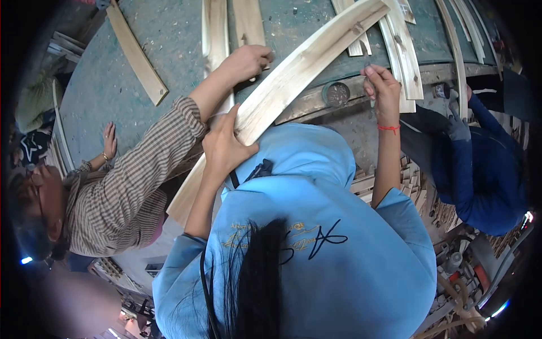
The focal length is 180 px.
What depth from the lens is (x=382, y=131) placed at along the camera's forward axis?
0.959ft

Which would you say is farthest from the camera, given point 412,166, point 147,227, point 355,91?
point 412,166

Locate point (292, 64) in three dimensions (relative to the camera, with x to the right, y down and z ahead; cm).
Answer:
(3.4, -21.0, 30.0)

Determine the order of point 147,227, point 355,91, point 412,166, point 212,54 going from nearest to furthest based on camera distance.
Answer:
point 212,54 → point 355,91 → point 147,227 → point 412,166

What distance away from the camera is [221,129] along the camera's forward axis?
30.7cm

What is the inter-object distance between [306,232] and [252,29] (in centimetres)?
47.4

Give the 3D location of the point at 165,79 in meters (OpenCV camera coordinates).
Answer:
(-0.344, -0.286, 0.415)

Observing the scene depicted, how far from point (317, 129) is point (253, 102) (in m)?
0.189

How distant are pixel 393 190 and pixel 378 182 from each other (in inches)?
1.84

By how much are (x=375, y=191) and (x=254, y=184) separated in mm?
274

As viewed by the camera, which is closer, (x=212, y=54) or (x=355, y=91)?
(x=212, y=54)

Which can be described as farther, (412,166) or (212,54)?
(412,166)

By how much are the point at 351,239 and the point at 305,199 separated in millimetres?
90

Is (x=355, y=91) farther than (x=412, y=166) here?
No

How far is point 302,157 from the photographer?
0.348m

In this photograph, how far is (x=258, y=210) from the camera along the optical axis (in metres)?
0.255

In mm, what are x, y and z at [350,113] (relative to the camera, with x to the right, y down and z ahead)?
(575, -437, 1200)

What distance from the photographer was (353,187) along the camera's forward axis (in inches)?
41.77

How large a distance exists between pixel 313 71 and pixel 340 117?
1.036 meters

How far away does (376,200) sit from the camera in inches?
13.70

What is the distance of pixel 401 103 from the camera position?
1.196 feet

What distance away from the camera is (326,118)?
4.010 ft

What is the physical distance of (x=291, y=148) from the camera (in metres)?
0.367
